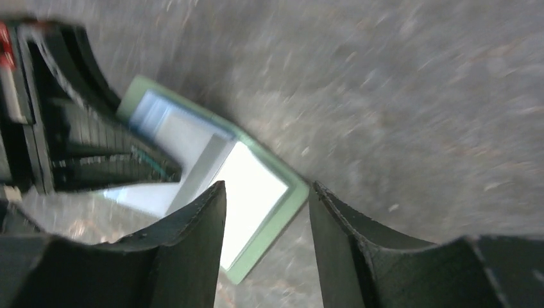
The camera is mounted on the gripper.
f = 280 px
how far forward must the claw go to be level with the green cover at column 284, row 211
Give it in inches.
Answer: 0.8
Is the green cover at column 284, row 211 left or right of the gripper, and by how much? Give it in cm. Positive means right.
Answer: +1.2
